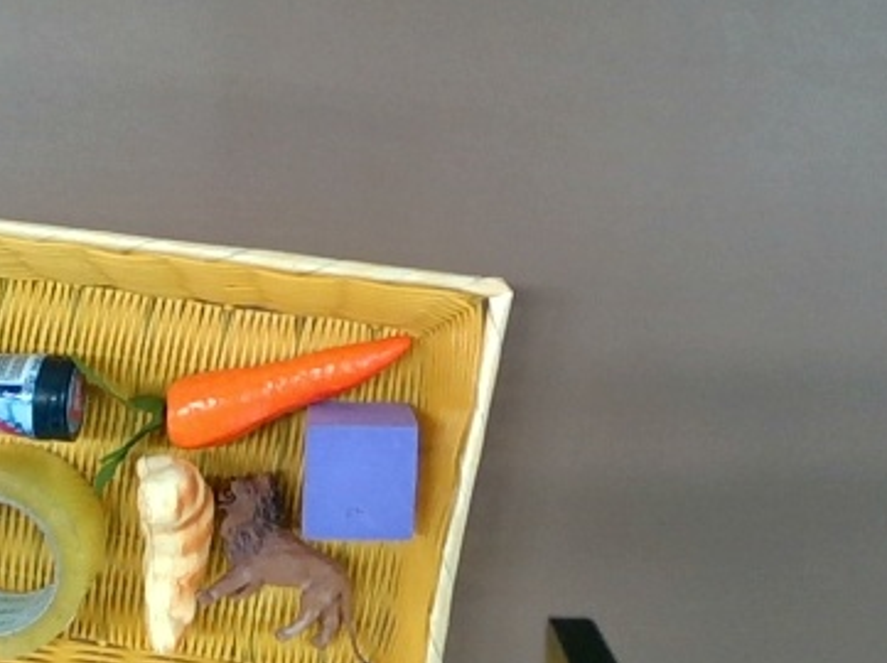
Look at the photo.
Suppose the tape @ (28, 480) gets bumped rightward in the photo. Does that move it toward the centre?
Yes

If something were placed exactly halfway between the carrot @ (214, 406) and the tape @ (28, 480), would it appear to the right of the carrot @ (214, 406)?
No

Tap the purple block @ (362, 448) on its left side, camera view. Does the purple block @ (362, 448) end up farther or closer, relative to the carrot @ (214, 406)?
Farther

